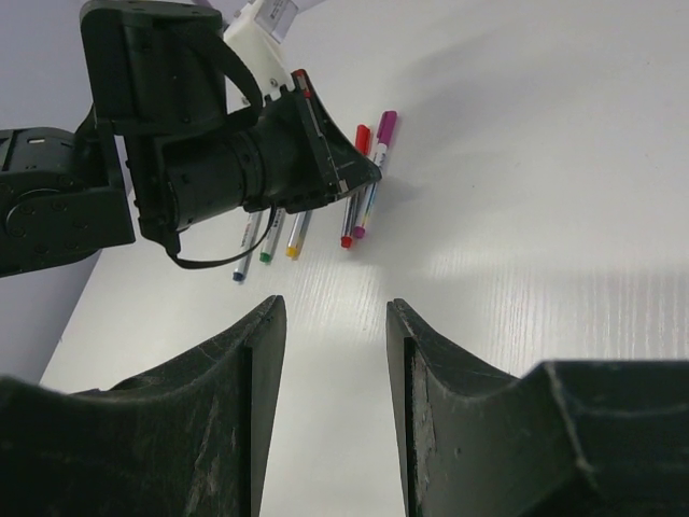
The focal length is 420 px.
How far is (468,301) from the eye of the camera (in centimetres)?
30.3

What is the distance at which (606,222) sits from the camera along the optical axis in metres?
0.272

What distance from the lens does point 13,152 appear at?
0.700 ft

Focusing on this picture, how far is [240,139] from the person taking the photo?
27.5 centimetres

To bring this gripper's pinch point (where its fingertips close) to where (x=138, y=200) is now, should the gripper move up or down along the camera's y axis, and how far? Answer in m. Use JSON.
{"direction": "up", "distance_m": 0.049}

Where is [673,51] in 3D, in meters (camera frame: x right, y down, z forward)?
(0.225, -0.143, 0.295)

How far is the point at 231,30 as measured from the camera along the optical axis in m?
0.293

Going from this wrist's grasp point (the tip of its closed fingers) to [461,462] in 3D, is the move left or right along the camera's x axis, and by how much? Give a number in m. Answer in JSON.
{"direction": "right", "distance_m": 0.017}

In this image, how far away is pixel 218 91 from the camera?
23.5 centimetres

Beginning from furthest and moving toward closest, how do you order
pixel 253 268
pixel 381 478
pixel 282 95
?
pixel 253 268, pixel 282 95, pixel 381 478

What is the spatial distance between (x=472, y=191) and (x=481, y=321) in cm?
10.9

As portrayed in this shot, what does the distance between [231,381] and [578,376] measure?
0.210ft

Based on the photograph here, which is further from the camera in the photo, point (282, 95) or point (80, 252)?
point (282, 95)

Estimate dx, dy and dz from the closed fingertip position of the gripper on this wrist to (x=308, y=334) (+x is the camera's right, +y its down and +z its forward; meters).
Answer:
(-0.036, 0.053, 0.224)

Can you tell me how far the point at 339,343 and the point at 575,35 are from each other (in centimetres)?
32.2

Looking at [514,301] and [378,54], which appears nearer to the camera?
[514,301]

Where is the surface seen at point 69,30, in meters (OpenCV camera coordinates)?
(-0.491, -0.390, 0.726)

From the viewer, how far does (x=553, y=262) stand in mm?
280

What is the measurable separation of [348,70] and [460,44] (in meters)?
0.148

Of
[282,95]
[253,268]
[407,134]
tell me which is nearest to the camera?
[282,95]

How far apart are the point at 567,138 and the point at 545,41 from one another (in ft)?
0.363

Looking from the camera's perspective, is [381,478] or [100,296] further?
[100,296]

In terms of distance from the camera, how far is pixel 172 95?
8.69 inches

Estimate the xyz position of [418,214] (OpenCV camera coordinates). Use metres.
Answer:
(0.056, -0.035, 0.361)

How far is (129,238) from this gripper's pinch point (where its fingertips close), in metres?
0.147

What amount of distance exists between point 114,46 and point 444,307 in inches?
9.99

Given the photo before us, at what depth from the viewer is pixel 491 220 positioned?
31.9cm
